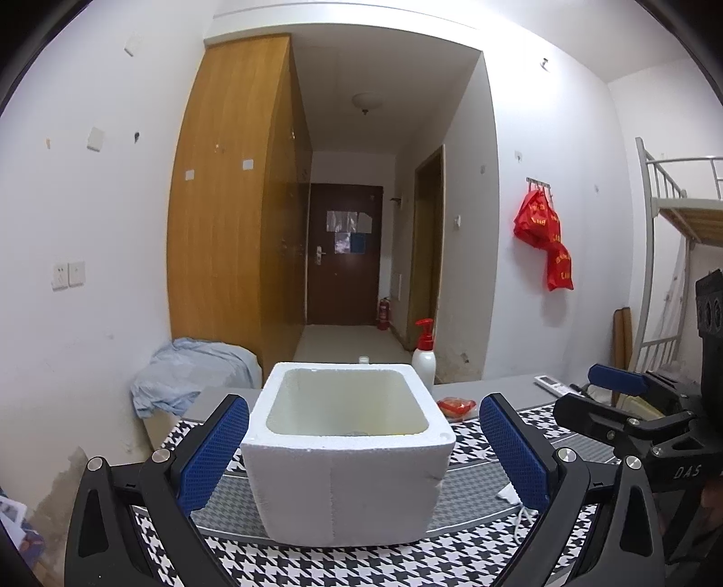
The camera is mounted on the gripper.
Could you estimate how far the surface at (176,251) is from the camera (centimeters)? Relative to the camera, the surface at (176,251) sits at a depth of 127.7 cm.
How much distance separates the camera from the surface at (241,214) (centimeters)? From where the picture was taken, the surface at (241,214) is about 128.9 cm away.
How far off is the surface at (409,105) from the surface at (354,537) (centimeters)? Measured point to point, the surface at (354,537) and the surface at (409,105) are 295.3 cm apart.
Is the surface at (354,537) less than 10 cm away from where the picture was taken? No.
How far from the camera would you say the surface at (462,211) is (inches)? From where the picture was taken, the surface at (462,211) is about 70.2 in away.
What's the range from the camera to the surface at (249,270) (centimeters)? The distance between the lens and the surface at (249,270) is 135.8 cm.
